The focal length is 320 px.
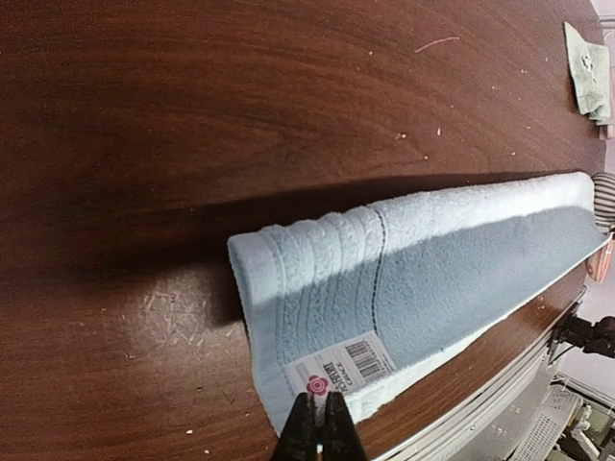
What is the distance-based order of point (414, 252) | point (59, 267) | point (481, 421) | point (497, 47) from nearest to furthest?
point (59, 267), point (414, 252), point (497, 47), point (481, 421)

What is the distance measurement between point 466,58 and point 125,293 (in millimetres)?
256

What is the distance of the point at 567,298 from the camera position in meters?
0.541

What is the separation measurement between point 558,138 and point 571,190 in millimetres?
71

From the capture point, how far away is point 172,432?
143mm

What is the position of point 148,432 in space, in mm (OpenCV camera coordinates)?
(-88, 102, 135)

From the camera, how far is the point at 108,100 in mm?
97

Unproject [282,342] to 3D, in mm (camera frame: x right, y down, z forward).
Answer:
(-15, 48, 146)

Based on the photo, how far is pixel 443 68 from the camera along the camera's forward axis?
182 mm

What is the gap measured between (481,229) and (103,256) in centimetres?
23.7

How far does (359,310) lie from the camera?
0.169 metres

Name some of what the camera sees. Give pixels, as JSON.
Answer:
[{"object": "white barcode label", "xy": [341, 368]}]

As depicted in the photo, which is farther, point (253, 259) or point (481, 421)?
point (481, 421)

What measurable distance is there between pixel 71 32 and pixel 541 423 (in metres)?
1.145

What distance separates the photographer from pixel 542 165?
0.302m

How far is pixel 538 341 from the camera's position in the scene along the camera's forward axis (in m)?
0.474

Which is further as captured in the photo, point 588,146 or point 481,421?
point 588,146

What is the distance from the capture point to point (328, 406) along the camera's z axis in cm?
8.2
